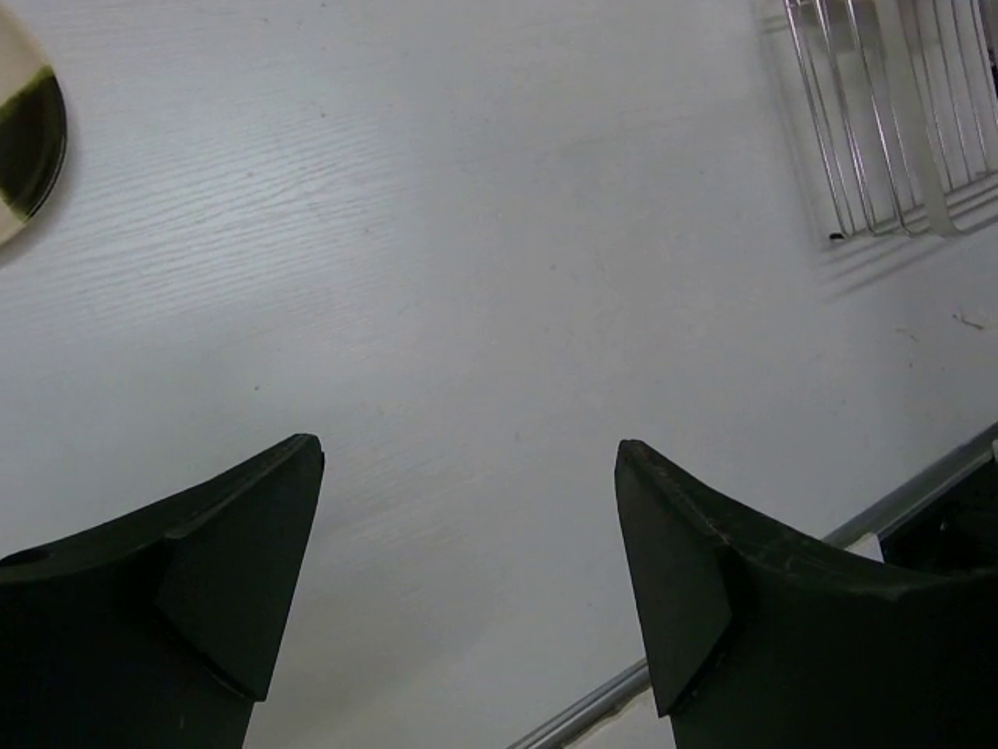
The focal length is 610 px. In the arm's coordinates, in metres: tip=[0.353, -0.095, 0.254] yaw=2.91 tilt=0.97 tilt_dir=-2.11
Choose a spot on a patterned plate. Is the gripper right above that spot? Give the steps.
Patterned plate: pixel (33, 108)
Where the gripper would land: (318, 416)
Gap right in the image ≈ -0.145 m
Gap up in the image ≈ 0.159 m
Image right, in the arm's axes = (cos(yaw), sin(yaw)) = (cos(2.91), sin(2.91)) = (-0.973, 0.230)
Image up, in the arm's axes = (-sin(yaw), cos(yaw)) = (-0.230, -0.973)
Move = gap right · image right + gap up · image up = -0.145 · (-0.973, 0.230) + 0.159 · (-0.230, -0.973) = (0.105, -0.188) m
Goal = tip + move = (0.353, -0.095) + (0.105, -0.188) = (0.458, -0.283) m
Distance to move = √(0.105² + (-0.188)²) = 0.215 m
Lined up (within 0.02 m)? 0.215 ≥ 0.02, so no
